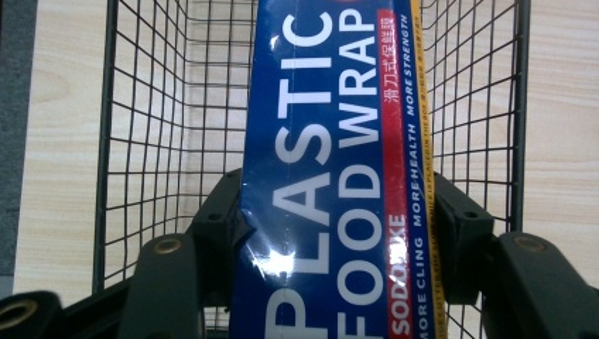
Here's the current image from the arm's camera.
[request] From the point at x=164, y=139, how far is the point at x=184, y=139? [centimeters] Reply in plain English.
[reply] I'd say 1.1 centimeters.
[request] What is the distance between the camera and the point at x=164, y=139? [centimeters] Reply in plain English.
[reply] 18.2 centimeters or so.
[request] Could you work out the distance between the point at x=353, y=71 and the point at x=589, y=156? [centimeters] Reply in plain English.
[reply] I'd say 20.6 centimeters.
